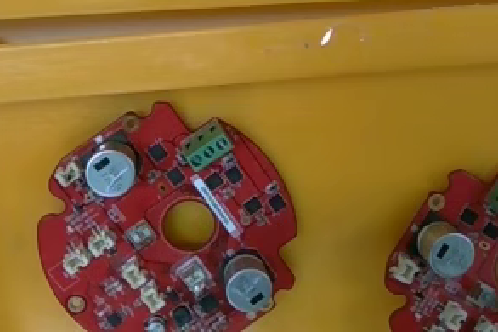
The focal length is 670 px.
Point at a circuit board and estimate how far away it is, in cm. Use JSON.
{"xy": [111, 256], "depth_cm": 23.9}
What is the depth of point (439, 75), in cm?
23.4
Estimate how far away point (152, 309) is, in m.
0.243
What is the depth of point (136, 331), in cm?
24.9
